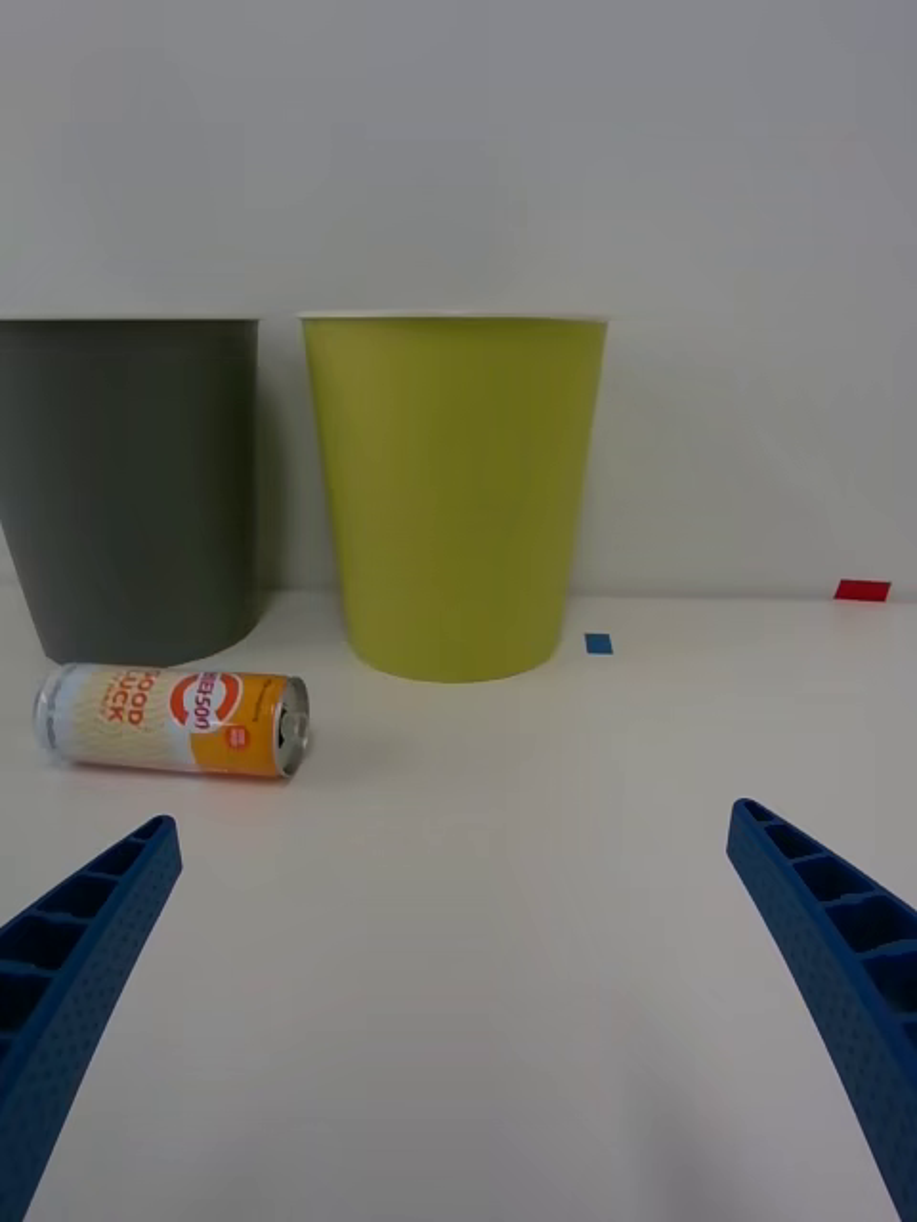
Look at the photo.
- Identify whichever of the gray bin at column 134, row 480 and the can at column 170, row 720 lies farther from the camera.
- I'd go with the gray bin.
- will need to grip the can at column 170, row 720, how wide is it
- Roughly 5.1 cm.
- What's the range from the camera to the light green bin at column 461, row 487?
- Close to 44.7 cm.
- How long do you think the can at column 170, row 720 is?
- It's about 14.0 cm long.
